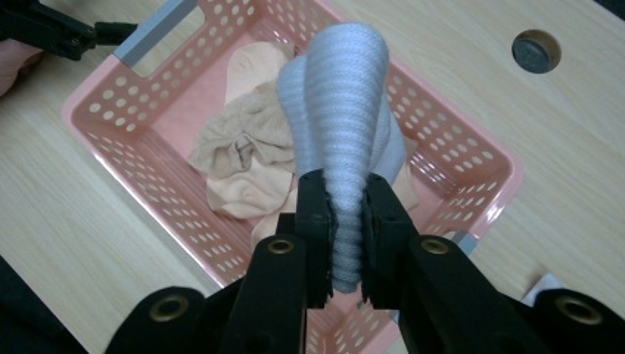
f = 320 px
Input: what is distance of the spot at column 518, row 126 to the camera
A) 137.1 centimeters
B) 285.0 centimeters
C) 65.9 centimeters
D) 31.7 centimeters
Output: D
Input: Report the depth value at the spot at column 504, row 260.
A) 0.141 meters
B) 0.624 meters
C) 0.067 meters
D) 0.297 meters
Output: D
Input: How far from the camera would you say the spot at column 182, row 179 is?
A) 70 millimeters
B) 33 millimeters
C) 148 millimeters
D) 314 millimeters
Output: D
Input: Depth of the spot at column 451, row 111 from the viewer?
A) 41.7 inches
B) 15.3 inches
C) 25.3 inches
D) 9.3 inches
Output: D
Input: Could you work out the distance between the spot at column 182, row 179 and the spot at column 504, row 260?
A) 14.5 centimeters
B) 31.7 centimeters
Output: B
